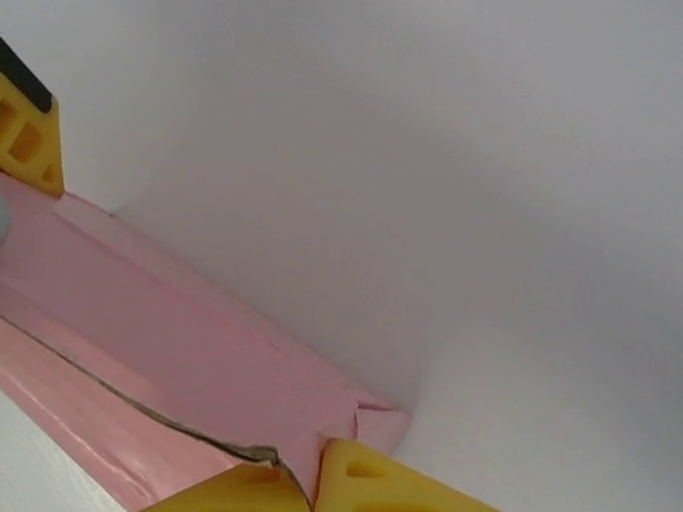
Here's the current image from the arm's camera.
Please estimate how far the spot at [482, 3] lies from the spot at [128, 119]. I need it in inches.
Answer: 6.2 inches
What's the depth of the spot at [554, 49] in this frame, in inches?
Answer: 8.7 inches
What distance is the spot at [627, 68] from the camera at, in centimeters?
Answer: 21.4 centimeters
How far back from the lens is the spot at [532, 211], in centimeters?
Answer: 20.8 centimeters
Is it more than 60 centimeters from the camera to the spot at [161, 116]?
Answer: No
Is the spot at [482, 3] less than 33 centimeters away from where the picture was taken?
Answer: Yes
